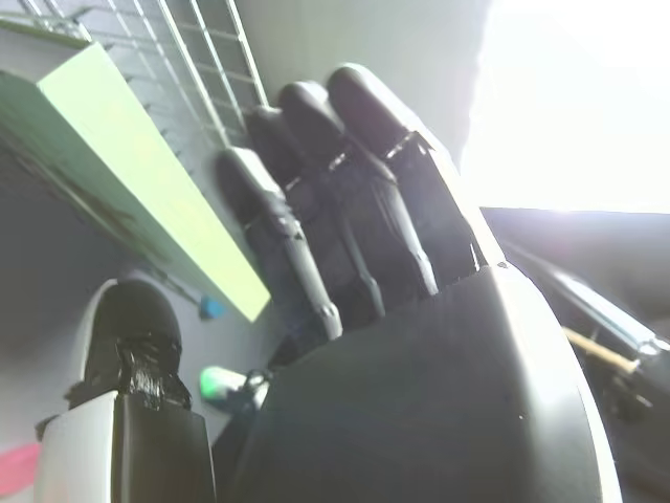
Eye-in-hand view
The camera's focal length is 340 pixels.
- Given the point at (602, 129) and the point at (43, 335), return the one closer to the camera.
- The point at (43, 335) is in front.
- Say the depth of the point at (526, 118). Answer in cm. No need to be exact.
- 36 cm from the camera.
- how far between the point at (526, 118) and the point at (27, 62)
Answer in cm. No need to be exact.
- Just about 40 cm.
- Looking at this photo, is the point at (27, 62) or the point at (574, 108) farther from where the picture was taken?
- I'd go with the point at (574, 108).
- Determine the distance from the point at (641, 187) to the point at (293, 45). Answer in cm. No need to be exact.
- About 43 cm apart.
